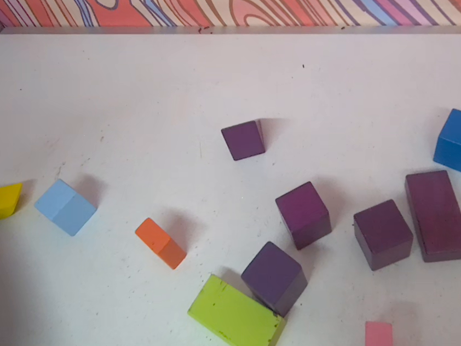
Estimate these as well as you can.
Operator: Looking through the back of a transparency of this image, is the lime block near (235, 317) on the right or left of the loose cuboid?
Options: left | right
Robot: right
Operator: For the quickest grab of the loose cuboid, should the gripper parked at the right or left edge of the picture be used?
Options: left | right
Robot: right
